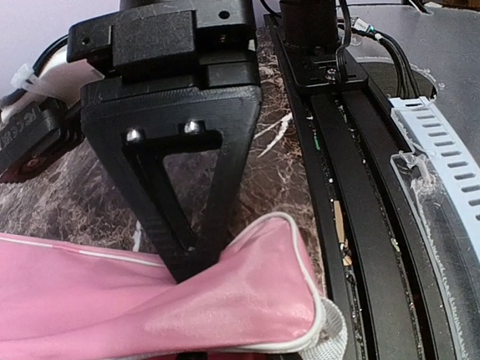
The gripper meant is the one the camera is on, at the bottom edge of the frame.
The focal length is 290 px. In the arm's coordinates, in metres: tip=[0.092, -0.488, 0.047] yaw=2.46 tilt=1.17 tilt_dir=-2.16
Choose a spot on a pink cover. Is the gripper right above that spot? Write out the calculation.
Pink cover: pixel (52, 303)
Where the gripper would land: (237, 344)
Error right in the picture ≈ -0.112 m
Error up in the picture ≈ 0.022 m
Picture right, in the arm's axes = (cos(yaw), sin(yaw)) = (cos(2.46), sin(2.46)) = (-0.777, 0.630)
Picture up, in the arm's axes = (-sin(yaw), cos(yaw)) = (-0.630, -0.777)
Move = error right × picture right + error up × picture up = -0.112 × (-0.777, 0.630) + 0.022 × (-0.630, -0.777) = (0.073, -0.088) m
Target = tip + move = (0.092, -0.488) + (0.073, -0.088) = (0.165, -0.576) m
Distance to move = √(0.073² + (-0.088)²) = 0.114 m
Lined up (within 0.02 m)? 0.114 ≥ 0.02, so no
